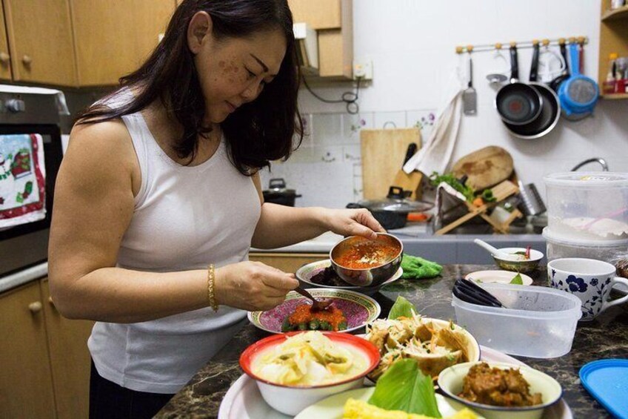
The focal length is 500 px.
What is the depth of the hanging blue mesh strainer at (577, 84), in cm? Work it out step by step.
Edges: (568, 45), (586, 117)
Actual size across the view ≈ 35.1 cm
Apparent size = √((586 − 568)² + (117 − 45)²) = 74 px
Depth = focal length × actual size ÷ apparent size = 500 × 35.1 ÷ 74 = 237.2 cm
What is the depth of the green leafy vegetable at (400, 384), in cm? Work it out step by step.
Edges: (367, 401), (436, 401)
Actual size across the view ≈ 9.0 cm
Apparent size = 436 − 367 = 69 px
Depth = focal length × actual size ÷ apparent size = 500 × 9.0 ÷ 69 = 65.2 cm
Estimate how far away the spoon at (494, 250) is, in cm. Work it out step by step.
Edges: (473, 241), (511, 258)
Actual size across the view ≈ 11.6 cm
Apparent size = √((511 − 473)² + (258 − 241)²) = 42 px
Depth = focal length × actual size ÷ apparent size = 500 × 11.6 ÷ 42 = 138.1 cm
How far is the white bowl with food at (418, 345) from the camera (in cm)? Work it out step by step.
Edges: (364, 337), (474, 338)
Actual size across the view ≈ 17.9 cm
Apparent size = √((474 − 364)² + (338 − 337)²) = 110 px
Depth = focal length × actual size ÷ apparent size = 500 × 17.9 ÷ 110 = 81.4 cm
